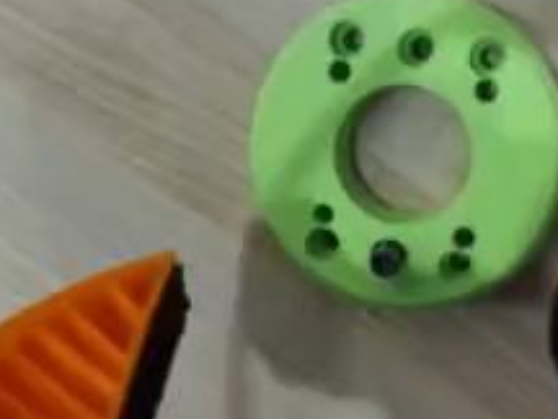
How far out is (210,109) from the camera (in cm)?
29.1

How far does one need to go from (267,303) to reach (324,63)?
0.261 feet

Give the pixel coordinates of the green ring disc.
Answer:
(409, 146)

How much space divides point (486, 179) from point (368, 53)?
4.7 centimetres

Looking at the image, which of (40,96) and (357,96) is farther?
(40,96)

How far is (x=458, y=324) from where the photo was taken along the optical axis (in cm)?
27.8

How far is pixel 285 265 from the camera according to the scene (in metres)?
0.291

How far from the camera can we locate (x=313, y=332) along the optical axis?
0.957 feet

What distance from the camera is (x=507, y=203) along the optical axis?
24.9 cm

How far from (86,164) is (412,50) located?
0.112 m

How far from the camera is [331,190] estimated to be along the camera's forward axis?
0.263m

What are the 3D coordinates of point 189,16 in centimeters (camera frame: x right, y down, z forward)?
(-2.6, -5.8, 28.9)

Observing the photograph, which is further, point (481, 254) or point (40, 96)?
point (40, 96)

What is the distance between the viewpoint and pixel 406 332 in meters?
0.283

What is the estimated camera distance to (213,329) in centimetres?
30.2

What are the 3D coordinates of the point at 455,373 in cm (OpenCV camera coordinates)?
(5.3, 4.9, 28.0)

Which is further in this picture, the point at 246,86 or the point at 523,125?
the point at 246,86

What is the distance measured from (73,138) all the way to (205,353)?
8.0 centimetres
